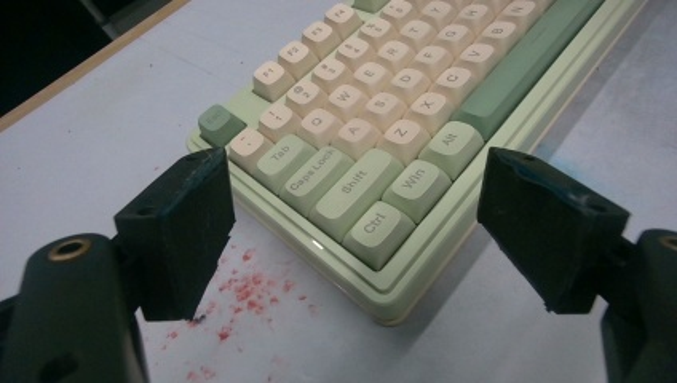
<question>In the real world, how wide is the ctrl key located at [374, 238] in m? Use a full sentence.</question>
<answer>To fit around the ctrl key located at [374, 238], the fingers should spread 0.022m.</answer>
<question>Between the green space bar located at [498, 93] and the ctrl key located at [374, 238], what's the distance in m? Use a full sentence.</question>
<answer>Between the green space bar located at [498, 93] and the ctrl key located at [374, 238], the distance is 0.083m.</answer>
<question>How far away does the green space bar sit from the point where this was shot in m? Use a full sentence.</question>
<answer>From the lens, the green space bar is about 0.145m away.</answer>
